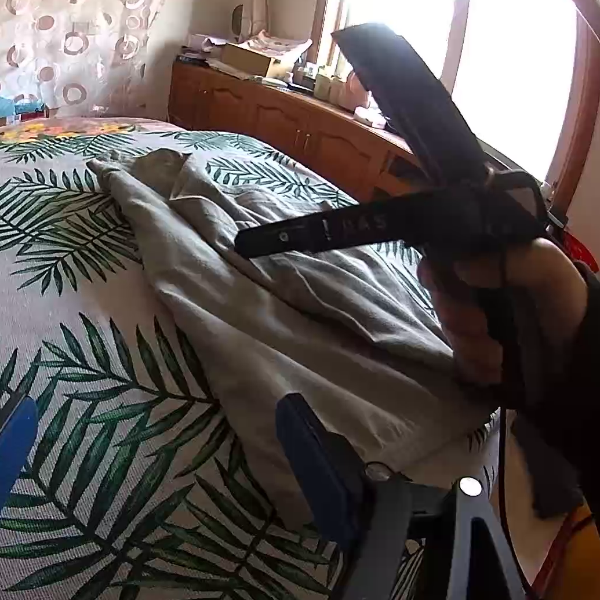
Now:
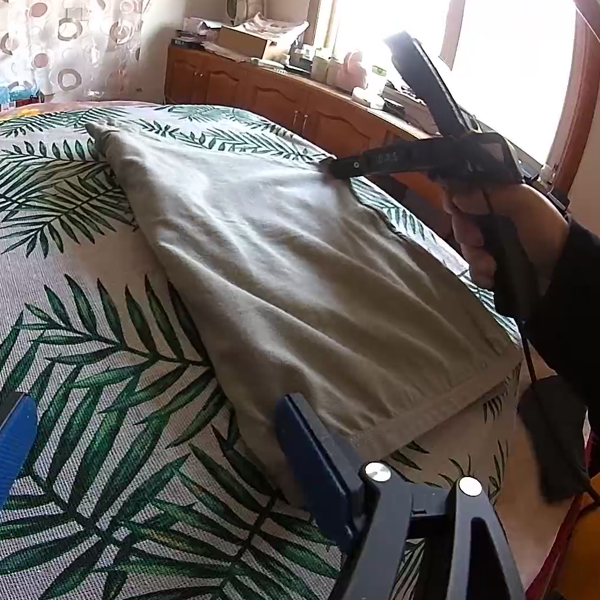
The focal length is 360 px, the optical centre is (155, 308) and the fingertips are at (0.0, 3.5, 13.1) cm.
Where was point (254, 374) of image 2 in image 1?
[256, 405]
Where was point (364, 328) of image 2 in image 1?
[359, 365]
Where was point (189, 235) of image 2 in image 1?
[193, 281]
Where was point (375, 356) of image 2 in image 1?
[366, 391]
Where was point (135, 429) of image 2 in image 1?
[146, 460]
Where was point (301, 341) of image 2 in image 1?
[299, 379]
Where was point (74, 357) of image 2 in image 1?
[90, 394]
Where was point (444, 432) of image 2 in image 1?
[430, 462]
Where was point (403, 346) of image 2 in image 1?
[393, 382]
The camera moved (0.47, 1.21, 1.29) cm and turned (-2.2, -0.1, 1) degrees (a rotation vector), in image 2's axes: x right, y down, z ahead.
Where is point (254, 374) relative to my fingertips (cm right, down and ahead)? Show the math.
Same point in image 1: (256, 405)
Lens distortion: too large to triangulate
Estimated depth ~ 12.6 cm
Right of the camera ~ 3.6 cm
Down from the camera ~ 2.4 cm
Offset = (right, down, depth) - fingertips = (3.6, 2.4, 12.6) - (0.0, 3.5, 13.1) = (3.6, -1.1, -0.5) cm
Would closing now pinch that exact spot? maybe
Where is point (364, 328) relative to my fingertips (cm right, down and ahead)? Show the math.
Same point in image 1: (359, 365)
Lens distortion: too large to triangulate
Estimated depth ~ 14.8 cm
Right of the camera ~ 9.9 cm
Down from the camera ~ 1.0 cm
Offset = (right, down, depth) - fingertips = (9.9, 1.0, 14.8) - (0.0, 3.5, 13.1) = (9.9, -2.5, 1.7) cm
Would closing now pinch that exact spot? no
